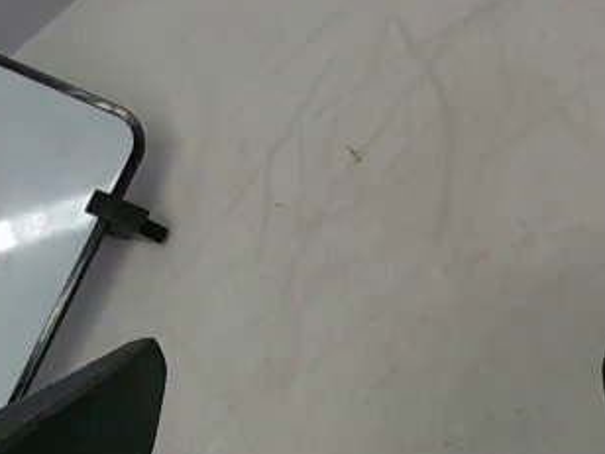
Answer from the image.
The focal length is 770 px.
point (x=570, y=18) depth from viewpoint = 32.7 cm
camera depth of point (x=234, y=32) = 47.8 cm
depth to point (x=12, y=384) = 40.2 cm
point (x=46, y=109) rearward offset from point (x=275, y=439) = 11.0 cm
